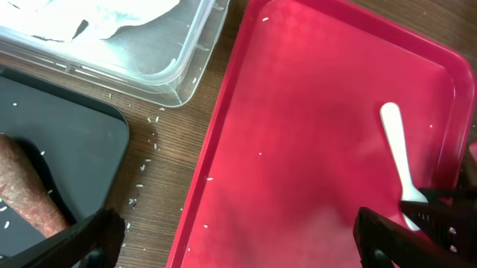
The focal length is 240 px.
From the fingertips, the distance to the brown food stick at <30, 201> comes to 7.9 inches.
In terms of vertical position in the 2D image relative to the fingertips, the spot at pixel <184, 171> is further up.
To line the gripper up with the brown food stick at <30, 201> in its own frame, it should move 6.7 inches left and 2.5 inches down.
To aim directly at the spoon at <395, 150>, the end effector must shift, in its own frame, down.
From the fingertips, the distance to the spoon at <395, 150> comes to 10.4 inches.
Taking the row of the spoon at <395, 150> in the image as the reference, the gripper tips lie below it.
